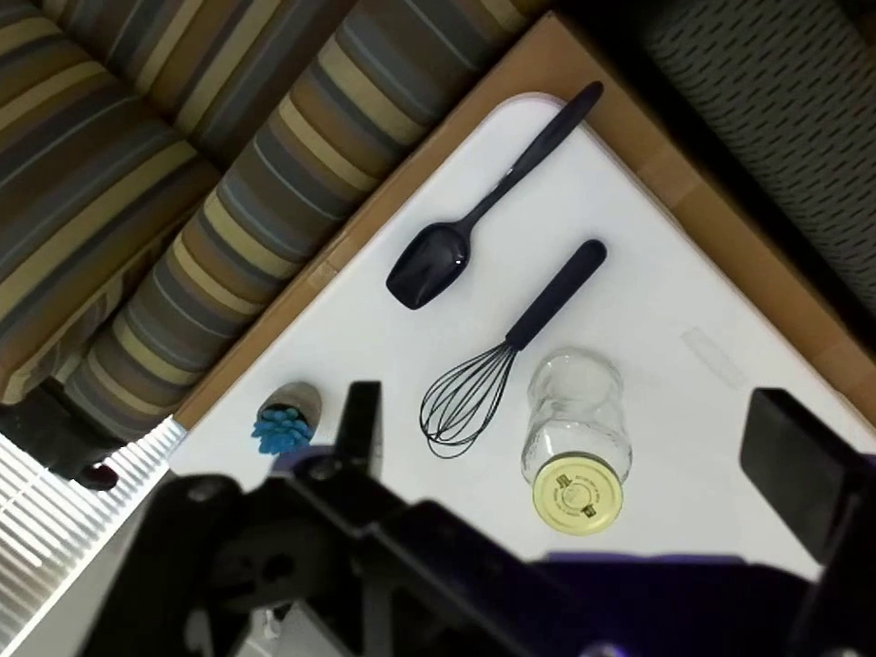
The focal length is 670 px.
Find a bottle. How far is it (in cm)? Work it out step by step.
Pixel: (576, 454)
Edges: (527, 437), (631, 446)
Size in the image = sqrt((631 - 527)^2 + (446 - 437)^2) = 104 px
Real size: about 8.3 cm
Distance from the camera = focal length * real size / size in the image = 670 * 8.3 / 104 = 53.5 cm
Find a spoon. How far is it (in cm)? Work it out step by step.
Pixel: (433, 258)
Edges: (396, 297), (603, 90)
Size in the image = sqrt((603 - 396)^2 + (297 - 90)^2) = 293 px
Real size: about 25.3 cm
Distance from the camera = focal length * real size / size in the image = 670 * 25.3 / 293 = 57.9 cm
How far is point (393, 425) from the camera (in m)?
0.721
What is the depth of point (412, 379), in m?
0.691
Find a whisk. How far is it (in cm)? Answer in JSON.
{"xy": [463, 398], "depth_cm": 68.9}
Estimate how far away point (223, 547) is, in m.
0.097
